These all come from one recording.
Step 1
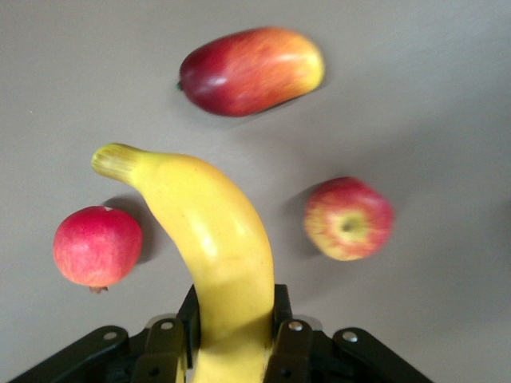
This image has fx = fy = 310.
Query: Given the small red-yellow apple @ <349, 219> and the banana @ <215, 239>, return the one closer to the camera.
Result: banana
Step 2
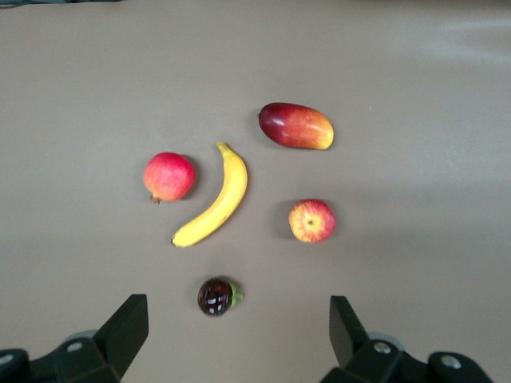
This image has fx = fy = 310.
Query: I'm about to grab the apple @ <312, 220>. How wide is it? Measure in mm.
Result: 72
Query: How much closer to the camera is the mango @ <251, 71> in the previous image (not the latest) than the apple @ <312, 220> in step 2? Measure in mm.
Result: 227
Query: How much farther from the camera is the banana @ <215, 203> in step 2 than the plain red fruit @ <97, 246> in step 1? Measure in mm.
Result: 232
